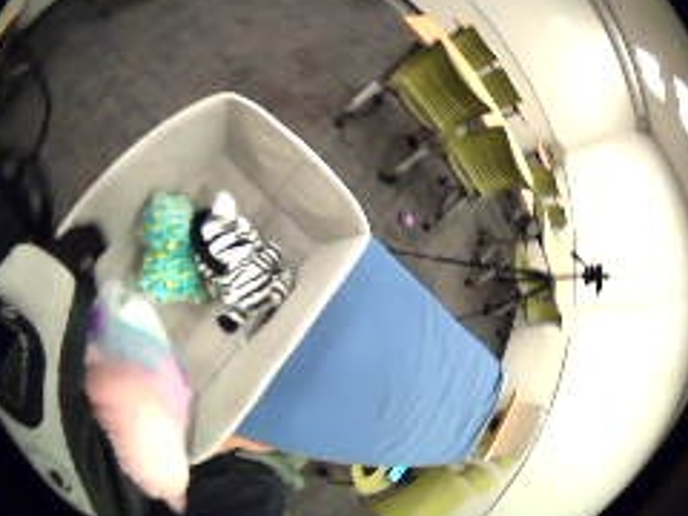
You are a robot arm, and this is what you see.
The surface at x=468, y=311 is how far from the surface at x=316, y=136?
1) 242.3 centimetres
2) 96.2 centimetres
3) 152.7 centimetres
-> 3
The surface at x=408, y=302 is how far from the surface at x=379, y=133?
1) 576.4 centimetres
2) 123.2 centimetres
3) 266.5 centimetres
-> 2
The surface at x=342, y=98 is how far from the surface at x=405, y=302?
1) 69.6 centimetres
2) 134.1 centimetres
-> 2
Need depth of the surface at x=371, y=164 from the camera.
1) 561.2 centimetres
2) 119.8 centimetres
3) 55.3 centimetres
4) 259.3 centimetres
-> 2
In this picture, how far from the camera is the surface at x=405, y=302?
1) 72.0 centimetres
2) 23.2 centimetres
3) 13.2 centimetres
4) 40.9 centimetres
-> 4
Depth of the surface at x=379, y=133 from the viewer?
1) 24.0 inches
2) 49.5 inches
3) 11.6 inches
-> 2
